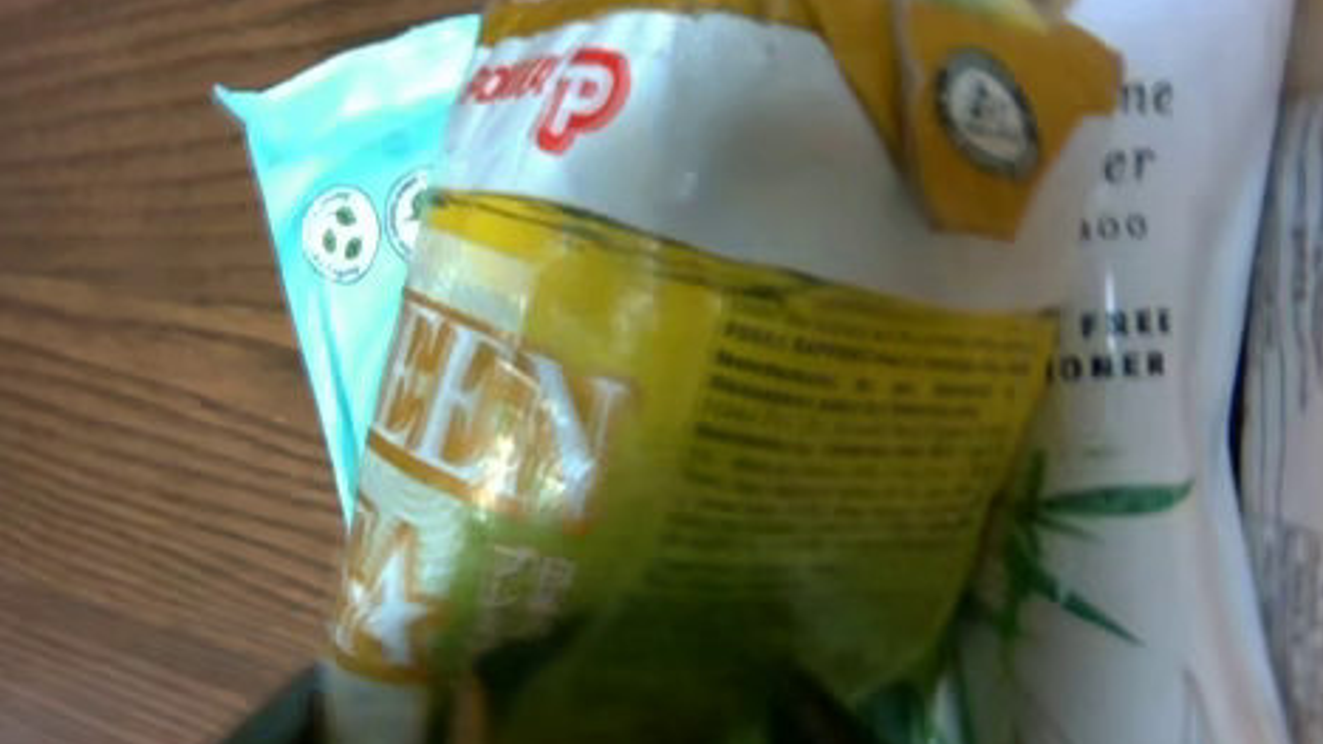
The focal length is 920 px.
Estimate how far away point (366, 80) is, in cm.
14.7
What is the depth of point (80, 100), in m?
0.191
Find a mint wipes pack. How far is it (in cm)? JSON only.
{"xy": [346, 128], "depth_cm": 14.7}
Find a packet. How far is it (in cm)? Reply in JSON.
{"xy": [773, 142], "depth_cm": 7.3}
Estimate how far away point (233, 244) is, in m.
0.180
